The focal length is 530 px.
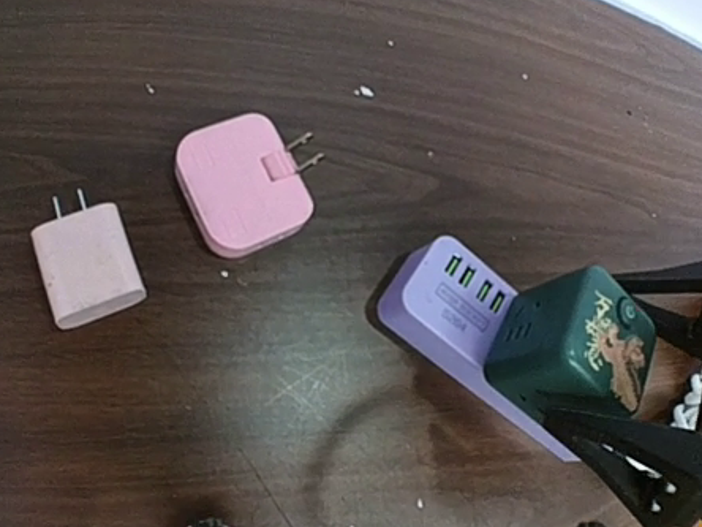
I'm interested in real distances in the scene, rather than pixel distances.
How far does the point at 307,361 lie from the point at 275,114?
5.36 inches

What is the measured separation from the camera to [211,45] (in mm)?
287

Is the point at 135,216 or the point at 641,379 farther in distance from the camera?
the point at 135,216

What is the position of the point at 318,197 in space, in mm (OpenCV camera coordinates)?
(-17, -36, 284)

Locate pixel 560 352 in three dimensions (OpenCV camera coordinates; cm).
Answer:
(8.4, 3.6, 20.1)

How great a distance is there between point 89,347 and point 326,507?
0.443 feet

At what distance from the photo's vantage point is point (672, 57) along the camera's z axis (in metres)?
0.478

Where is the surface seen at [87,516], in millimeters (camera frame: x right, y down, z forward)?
(-120, 112, 202)

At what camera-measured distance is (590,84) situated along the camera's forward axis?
400mm

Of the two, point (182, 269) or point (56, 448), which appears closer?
point (56, 448)

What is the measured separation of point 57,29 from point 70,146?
0.079 m

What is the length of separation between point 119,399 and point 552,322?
19.6 centimetres

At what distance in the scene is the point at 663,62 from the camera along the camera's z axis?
1.527ft

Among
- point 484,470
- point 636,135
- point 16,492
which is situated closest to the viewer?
point 16,492

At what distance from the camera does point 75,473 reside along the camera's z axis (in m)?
0.205

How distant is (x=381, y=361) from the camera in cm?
27.1

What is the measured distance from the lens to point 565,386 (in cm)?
20.7

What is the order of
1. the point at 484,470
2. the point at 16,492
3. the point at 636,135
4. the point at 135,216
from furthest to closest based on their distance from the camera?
the point at 636,135 → the point at 484,470 → the point at 135,216 → the point at 16,492

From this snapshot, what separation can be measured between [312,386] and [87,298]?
11.4 centimetres

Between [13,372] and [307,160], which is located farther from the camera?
[307,160]

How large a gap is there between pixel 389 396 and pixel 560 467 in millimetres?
123

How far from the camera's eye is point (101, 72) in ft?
0.852

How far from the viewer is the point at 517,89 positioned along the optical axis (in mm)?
364
